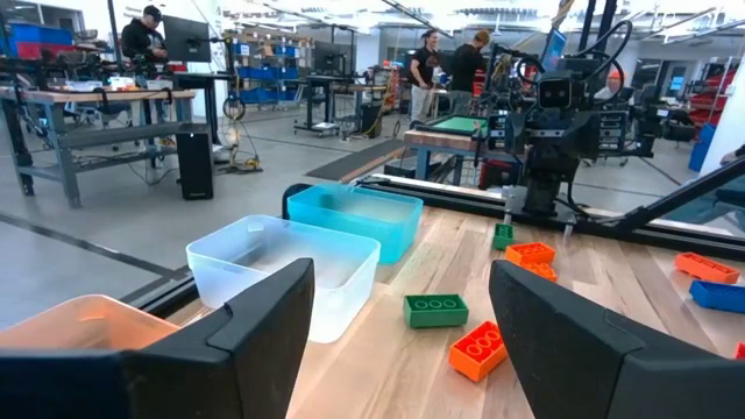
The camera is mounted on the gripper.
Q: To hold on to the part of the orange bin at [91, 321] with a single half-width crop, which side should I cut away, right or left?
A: right
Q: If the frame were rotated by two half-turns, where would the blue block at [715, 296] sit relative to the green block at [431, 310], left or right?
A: right
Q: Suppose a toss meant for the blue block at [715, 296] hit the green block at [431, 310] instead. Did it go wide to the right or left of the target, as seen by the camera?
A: left
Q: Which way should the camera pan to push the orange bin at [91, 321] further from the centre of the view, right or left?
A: right
